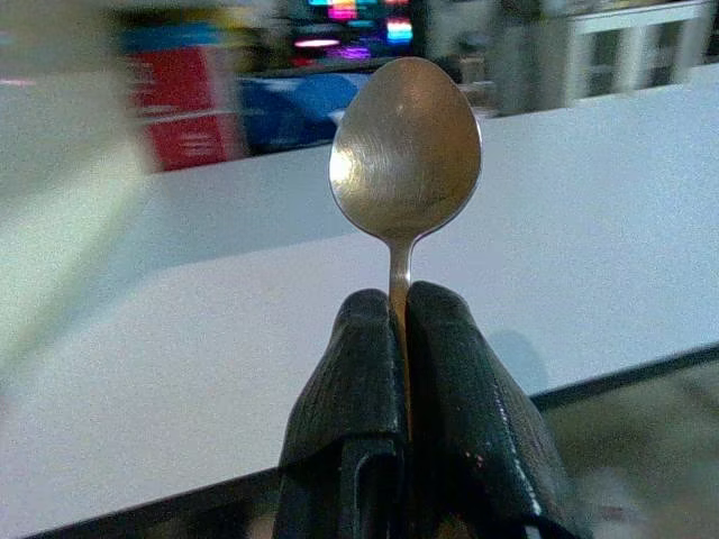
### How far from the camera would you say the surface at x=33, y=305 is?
approx. 0.315 m

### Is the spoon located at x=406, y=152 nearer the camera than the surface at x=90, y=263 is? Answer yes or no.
yes

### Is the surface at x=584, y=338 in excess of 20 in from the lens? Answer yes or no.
no

